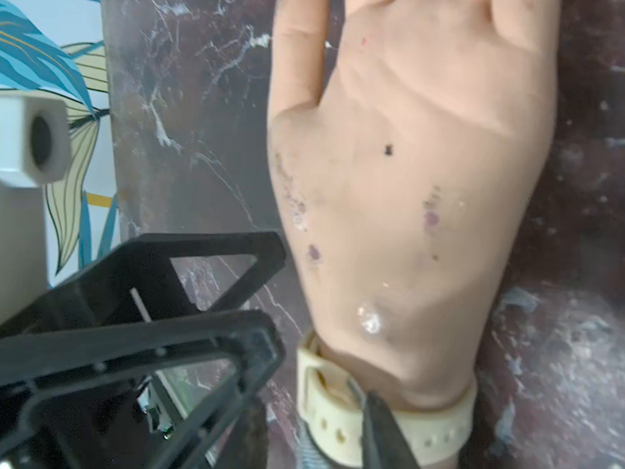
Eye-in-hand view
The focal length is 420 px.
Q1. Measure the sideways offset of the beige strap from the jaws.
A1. About 0.4 cm right, I think.

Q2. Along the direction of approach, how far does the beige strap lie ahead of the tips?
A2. 1.5 cm ahead.

